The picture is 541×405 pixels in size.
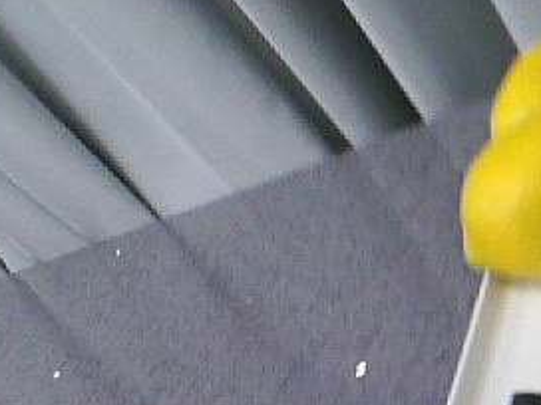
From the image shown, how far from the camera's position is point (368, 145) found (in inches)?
27.02

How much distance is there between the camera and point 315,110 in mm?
731

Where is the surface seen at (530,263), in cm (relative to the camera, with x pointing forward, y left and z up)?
(42.8, -11.5, -2.7)

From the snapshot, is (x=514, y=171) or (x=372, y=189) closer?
(x=514, y=171)

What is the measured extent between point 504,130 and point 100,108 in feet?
1.290

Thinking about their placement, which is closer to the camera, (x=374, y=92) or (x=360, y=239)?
(x=360, y=239)

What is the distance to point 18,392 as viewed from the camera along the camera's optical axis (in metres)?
0.743

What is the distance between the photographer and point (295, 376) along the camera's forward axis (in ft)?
1.720

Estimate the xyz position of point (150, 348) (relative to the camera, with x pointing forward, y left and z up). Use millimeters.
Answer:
(660, 80, -98)

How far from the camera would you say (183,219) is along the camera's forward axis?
79.9 centimetres

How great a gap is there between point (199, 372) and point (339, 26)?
253mm

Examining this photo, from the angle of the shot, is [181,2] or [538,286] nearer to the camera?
[538,286]

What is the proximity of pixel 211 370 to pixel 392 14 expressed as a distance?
10.06 inches

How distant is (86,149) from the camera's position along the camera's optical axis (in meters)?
0.821

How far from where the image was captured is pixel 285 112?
71.6 cm

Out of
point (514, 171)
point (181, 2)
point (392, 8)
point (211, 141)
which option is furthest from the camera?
point (211, 141)

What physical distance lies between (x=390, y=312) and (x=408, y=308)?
0.036 feet

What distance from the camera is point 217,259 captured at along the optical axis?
0.701m

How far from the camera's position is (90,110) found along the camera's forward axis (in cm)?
78.6

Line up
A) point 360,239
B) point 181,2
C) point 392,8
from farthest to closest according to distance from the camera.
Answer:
point 181,2, point 392,8, point 360,239

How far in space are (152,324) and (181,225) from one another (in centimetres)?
12.0

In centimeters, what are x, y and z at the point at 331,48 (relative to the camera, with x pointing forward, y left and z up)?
(67.0, -4.2, 10.6)

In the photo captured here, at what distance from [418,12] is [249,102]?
0.463 ft
